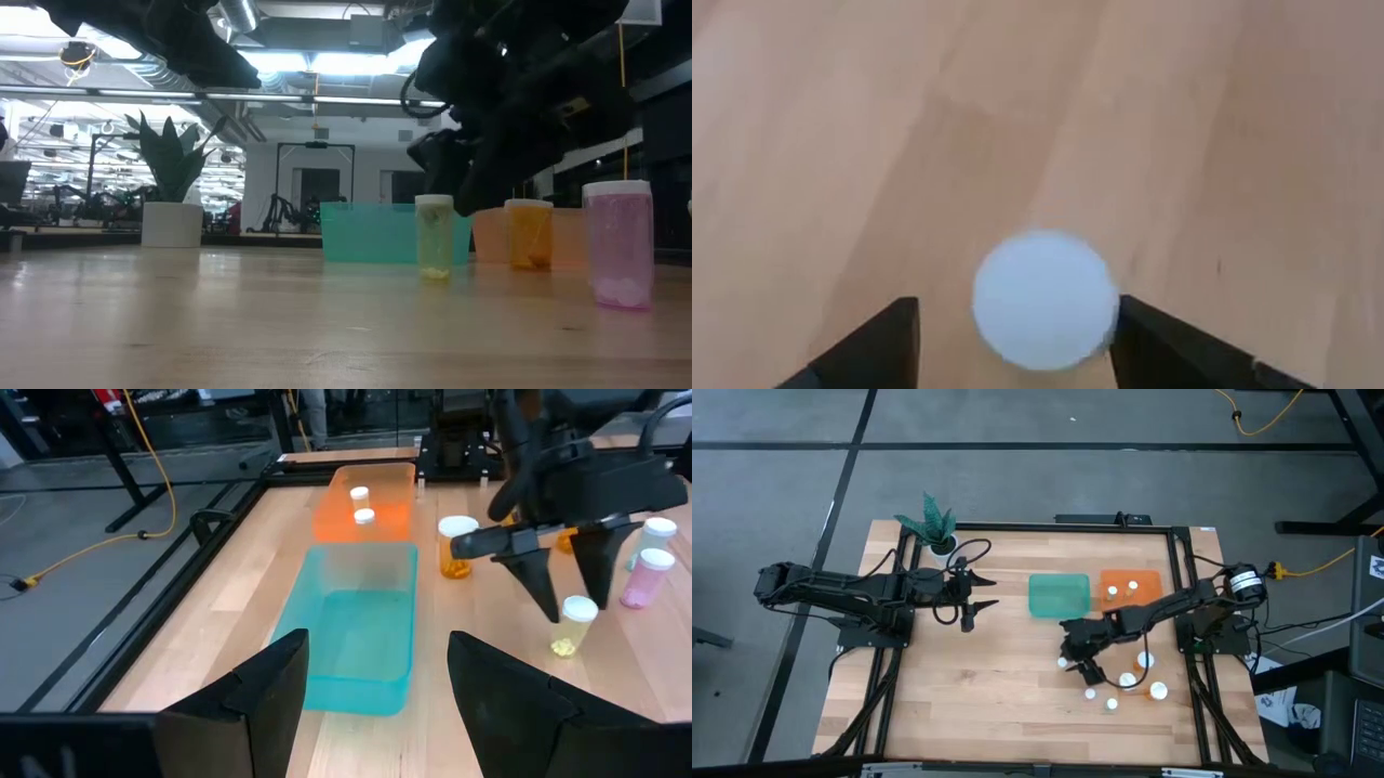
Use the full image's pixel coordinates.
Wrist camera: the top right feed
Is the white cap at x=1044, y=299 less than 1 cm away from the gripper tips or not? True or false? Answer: False.
